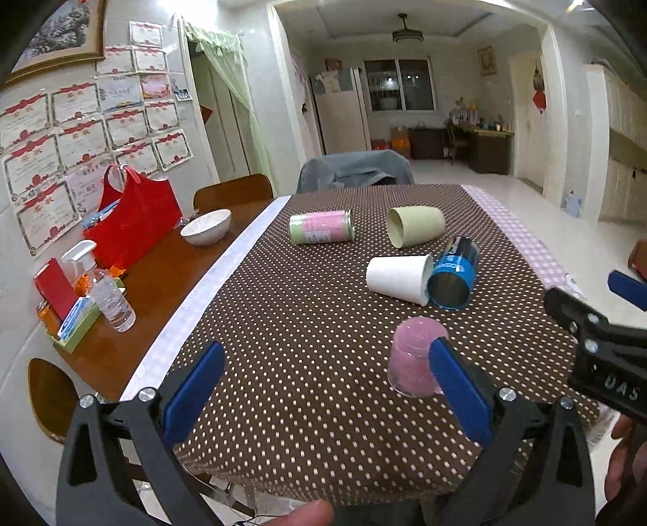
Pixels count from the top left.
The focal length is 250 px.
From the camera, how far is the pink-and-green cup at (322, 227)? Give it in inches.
Maybe 19.6 in.
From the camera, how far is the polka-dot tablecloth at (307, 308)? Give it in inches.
Maybe 14.9 in.
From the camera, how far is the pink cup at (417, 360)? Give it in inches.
Maybe 8.1 in.
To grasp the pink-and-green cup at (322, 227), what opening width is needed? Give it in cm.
It measures about 6.7 cm.
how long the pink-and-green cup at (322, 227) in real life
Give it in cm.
My estimate is 13.1 cm.
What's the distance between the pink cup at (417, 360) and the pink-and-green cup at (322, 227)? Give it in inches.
It's about 13.8 in.
